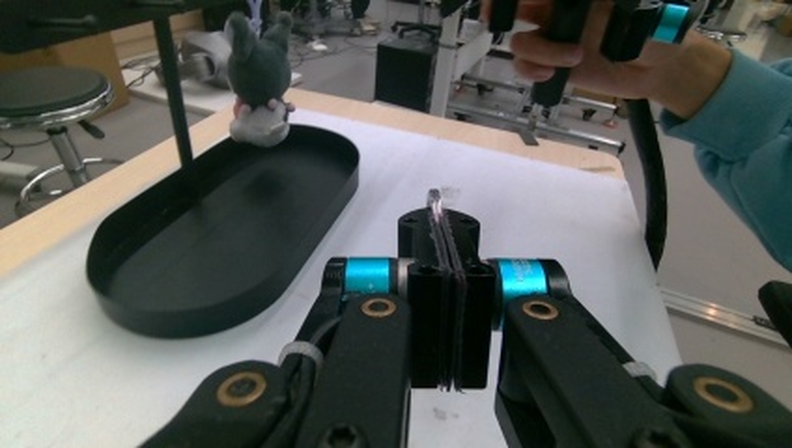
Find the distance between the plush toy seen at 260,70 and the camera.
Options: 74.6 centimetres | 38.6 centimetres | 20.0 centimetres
38.6 centimetres
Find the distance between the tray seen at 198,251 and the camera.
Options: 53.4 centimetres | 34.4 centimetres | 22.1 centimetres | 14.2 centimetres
34.4 centimetres
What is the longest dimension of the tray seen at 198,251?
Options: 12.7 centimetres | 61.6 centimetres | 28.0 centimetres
28.0 centimetres
